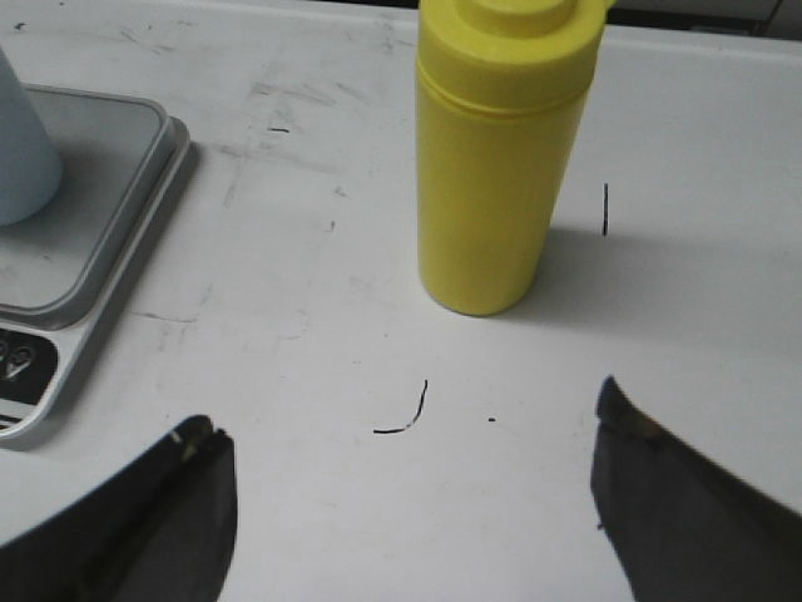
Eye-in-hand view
**teleop check: sideways distance from claw to the scale near (70, 257)?**
Something like 16.5 cm to the left.

**Would the hand remain short of the scale near (70, 257) following a 9.2 cm forward move along its axis? (Y/N)**
Y

